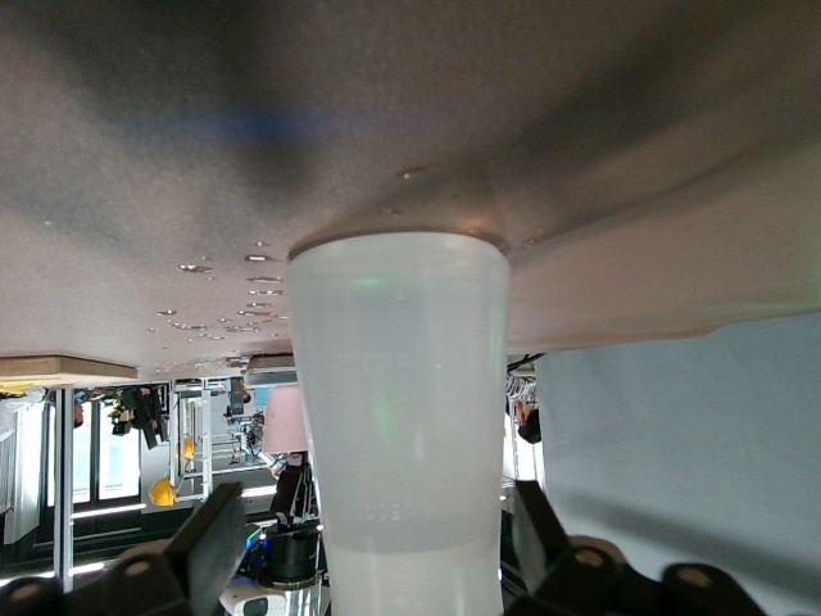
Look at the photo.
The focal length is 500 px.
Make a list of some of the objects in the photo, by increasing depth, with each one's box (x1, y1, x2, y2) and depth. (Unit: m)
1. translucent plastic cup: [286, 232, 509, 616], 0.128 m
2. pink lampshade: [263, 385, 308, 453], 0.626 m

